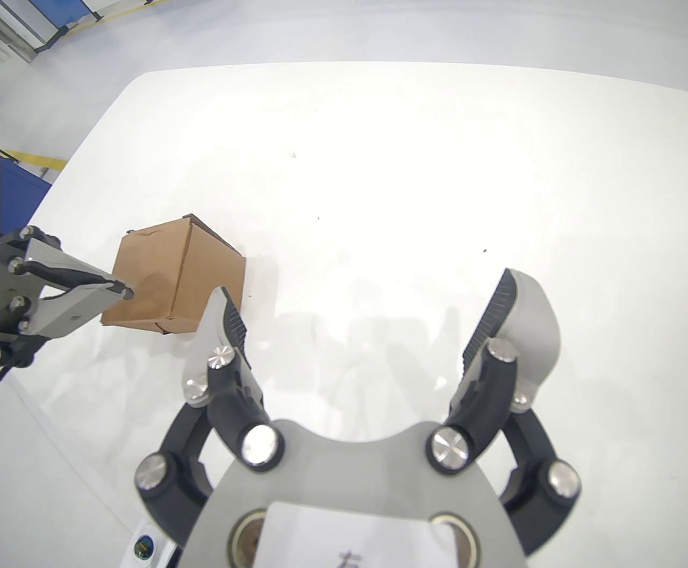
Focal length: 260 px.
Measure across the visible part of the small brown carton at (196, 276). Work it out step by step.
Real span: about 11.7 cm
Opposite edges: (114, 265), (243, 283)
Apparent span = sqrt((243 - 114)^2 + (283 - 265)^2) = 130 px
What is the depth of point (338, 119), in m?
0.34
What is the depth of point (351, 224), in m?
0.28
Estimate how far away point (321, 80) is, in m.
0.37
